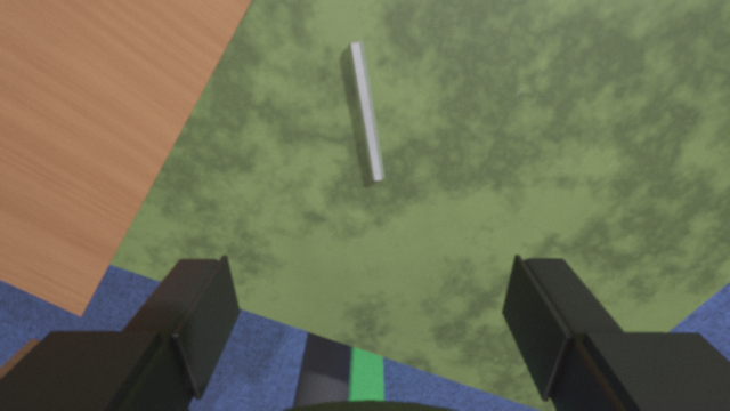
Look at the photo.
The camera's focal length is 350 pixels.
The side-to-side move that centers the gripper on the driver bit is 2mm to the left.
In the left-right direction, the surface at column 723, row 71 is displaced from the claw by 195mm to the right.
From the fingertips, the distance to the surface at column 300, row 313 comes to 194mm.
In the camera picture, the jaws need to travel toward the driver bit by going up.
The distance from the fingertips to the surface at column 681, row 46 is 217mm.
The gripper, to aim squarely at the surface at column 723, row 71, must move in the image up.
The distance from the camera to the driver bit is 197mm.
